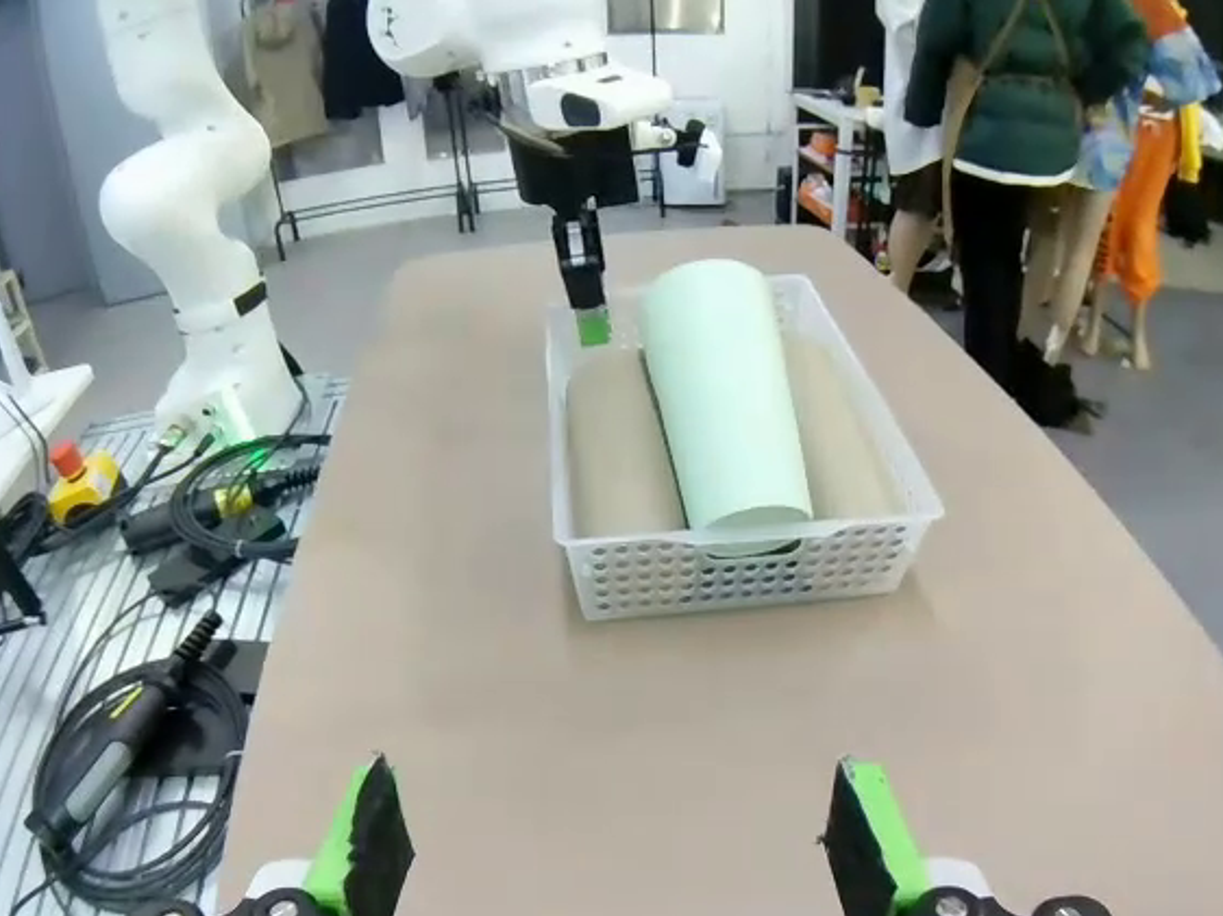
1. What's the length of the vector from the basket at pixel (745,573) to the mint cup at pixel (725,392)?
9.9 cm
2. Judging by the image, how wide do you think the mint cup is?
7.6 cm
